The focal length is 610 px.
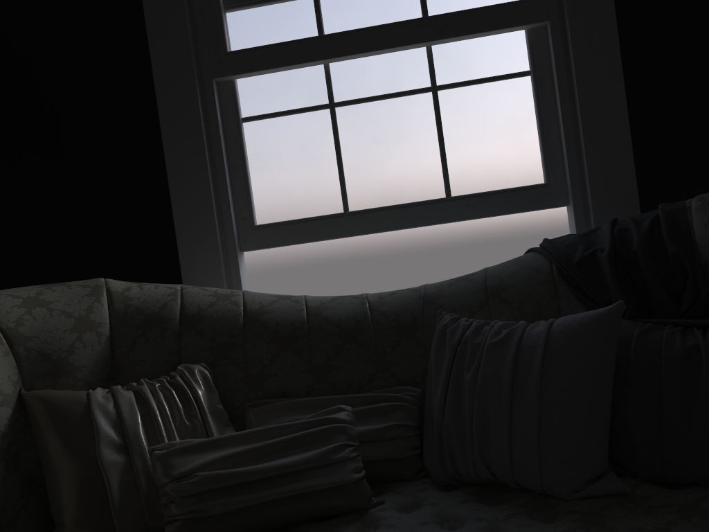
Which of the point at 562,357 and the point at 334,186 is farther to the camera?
the point at 334,186

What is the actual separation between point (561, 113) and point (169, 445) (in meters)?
1.87

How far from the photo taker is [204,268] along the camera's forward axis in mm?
2534

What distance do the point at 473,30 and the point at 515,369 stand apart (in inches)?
58.6

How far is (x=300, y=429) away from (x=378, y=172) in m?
1.29

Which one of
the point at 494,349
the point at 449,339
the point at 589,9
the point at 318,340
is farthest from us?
the point at 589,9

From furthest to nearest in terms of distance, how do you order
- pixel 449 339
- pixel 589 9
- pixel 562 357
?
pixel 589 9 → pixel 449 339 → pixel 562 357

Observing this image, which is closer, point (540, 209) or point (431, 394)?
point (431, 394)

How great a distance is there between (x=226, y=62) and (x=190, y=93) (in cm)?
19

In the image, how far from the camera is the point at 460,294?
6.48 feet

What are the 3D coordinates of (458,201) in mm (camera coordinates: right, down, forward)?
(422, -311, 2503)

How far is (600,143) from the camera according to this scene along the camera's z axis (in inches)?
92.9

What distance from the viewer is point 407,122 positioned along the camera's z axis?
2.54 m

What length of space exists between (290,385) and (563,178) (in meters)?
1.38

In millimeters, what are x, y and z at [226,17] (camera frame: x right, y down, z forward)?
(-529, -1079, 2542)

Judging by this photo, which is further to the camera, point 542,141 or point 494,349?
point 542,141

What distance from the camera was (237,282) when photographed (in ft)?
8.37

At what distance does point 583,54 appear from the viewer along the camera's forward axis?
235 cm

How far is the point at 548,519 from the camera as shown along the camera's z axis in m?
1.40

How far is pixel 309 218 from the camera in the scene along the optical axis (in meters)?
2.57

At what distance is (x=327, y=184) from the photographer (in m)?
2.58

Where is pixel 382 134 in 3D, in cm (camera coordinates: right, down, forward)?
(12, -60, 255)

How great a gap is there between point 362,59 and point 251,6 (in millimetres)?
505
